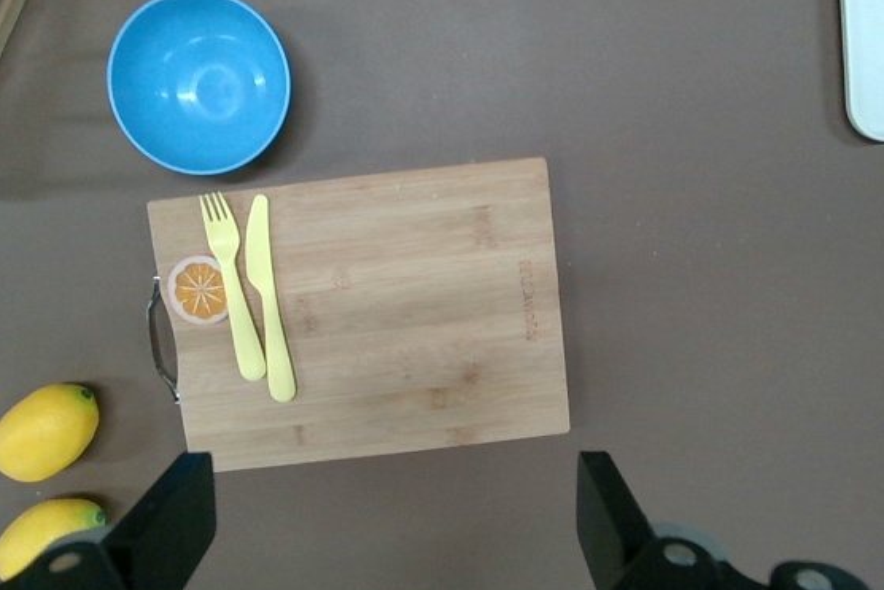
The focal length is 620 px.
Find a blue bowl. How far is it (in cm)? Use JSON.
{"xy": [199, 70], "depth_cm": 48.6}
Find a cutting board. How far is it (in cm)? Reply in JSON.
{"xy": [418, 274], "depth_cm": 50.9}
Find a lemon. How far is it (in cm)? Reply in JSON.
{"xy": [46, 428], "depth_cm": 48.0}
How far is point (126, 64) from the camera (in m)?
0.46
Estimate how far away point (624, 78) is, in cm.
51.0
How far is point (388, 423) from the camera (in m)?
0.53
